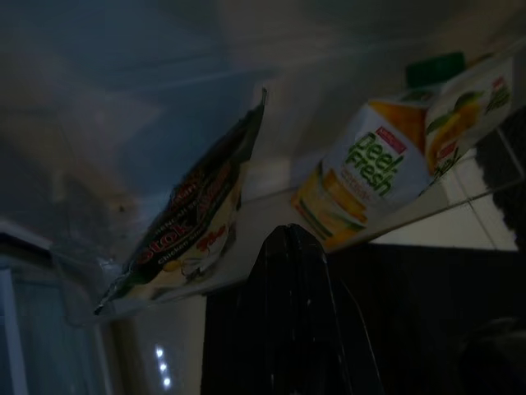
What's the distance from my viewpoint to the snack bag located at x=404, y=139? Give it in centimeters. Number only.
18.2
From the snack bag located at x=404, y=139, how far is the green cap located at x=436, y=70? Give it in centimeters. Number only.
4.0
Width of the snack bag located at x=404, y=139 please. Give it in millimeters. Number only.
58
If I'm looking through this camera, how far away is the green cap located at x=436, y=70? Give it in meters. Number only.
0.176
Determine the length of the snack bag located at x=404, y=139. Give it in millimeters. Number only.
196
